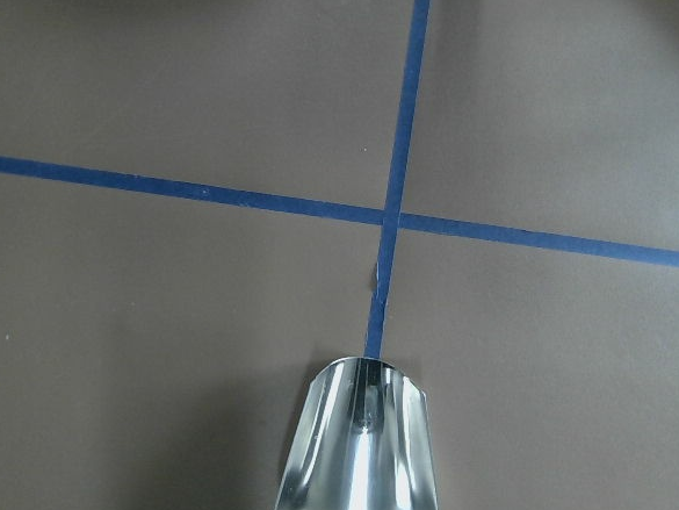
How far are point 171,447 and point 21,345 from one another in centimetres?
11.2

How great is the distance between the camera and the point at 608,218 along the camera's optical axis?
34.8 cm

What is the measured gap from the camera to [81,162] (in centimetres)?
33.3

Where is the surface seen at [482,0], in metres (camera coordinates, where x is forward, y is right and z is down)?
(0.344, 0.092, -0.163)

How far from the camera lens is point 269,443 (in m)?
0.339

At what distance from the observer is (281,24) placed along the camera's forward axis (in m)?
0.338

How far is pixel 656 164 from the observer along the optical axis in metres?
0.350

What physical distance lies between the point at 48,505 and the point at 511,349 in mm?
307

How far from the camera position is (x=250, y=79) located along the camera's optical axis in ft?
1.107

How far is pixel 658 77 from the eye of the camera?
0.349m

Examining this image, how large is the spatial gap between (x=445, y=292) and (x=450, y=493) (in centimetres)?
13.0

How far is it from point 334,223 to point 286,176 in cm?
4.3

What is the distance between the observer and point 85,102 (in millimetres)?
333

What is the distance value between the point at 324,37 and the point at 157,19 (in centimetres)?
10.5

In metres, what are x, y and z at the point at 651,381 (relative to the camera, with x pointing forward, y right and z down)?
(0.350, 0.205, 0.083)

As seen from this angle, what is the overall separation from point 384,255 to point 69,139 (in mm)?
209

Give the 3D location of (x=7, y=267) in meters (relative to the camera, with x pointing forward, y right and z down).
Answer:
(0.331, -0.205, 0.008)

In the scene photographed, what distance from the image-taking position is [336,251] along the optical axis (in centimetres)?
34.1
